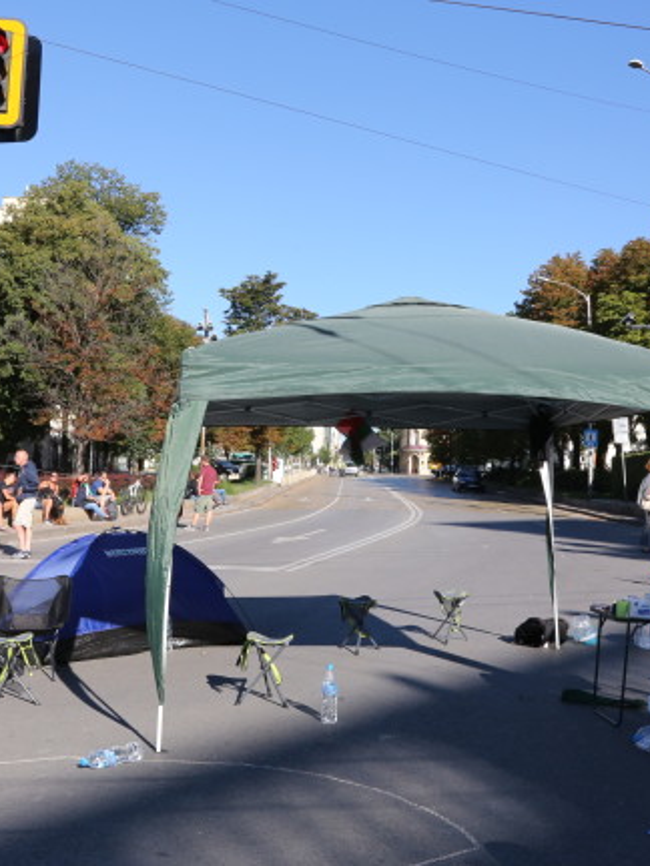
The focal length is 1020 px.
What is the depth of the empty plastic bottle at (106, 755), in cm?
626.0
